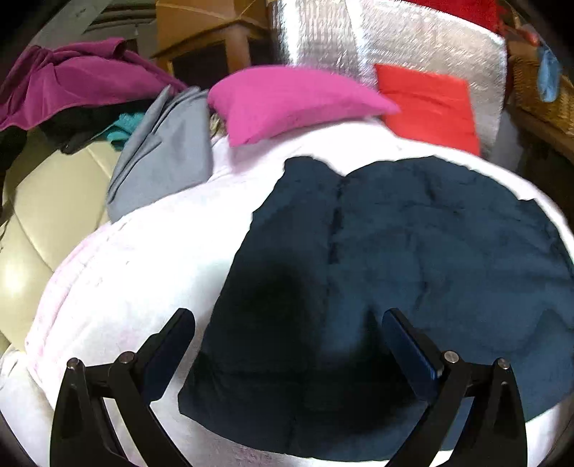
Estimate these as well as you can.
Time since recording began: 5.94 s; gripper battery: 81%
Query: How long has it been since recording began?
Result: 5.94 s
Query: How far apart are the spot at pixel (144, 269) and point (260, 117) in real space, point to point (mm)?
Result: 317 millimetres
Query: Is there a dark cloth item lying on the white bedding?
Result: Yes, there is.
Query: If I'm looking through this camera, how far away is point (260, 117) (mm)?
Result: 350 millimetres
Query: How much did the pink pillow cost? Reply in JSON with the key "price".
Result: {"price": "can't tell from the photo"}
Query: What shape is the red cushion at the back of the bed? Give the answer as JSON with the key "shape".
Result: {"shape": "roughly square"}
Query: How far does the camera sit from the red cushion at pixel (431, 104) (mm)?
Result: 514 millimetres
